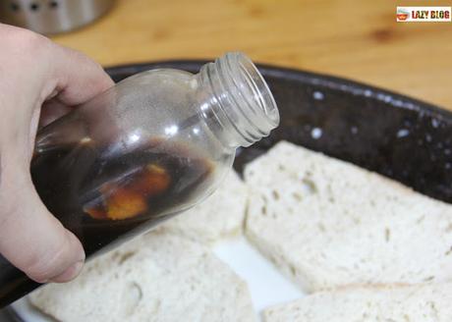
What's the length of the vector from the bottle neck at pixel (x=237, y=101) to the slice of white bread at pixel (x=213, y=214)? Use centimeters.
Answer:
12.9 centimeters
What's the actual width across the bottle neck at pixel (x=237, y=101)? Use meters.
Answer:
0.036 meters
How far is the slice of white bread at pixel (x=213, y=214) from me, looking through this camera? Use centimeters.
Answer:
48.1 centimeters
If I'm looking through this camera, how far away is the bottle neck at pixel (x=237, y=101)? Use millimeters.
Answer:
362 millimeters
